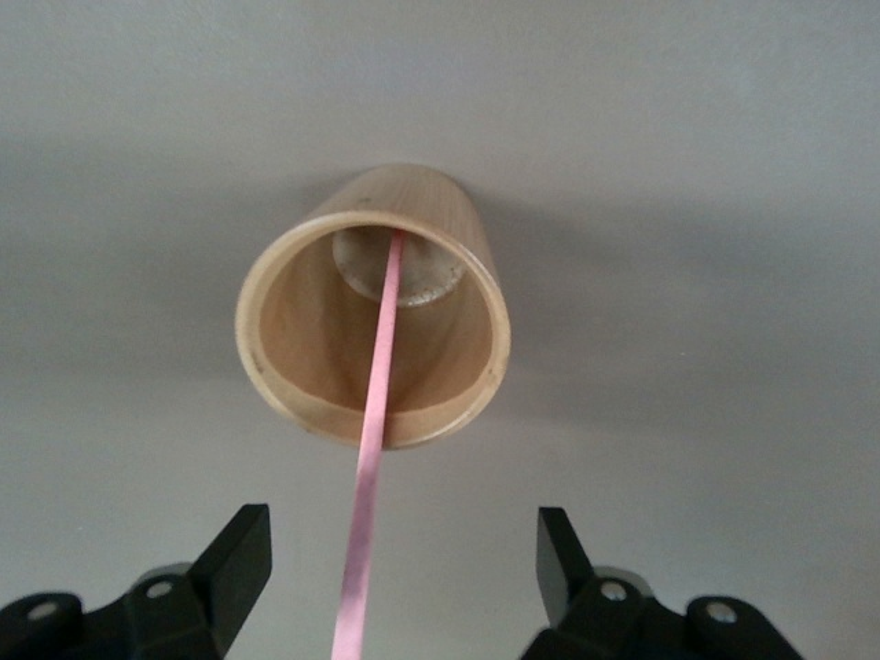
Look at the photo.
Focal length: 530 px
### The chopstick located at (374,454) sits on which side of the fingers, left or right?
left

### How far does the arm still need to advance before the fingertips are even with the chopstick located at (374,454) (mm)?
7 millimeters

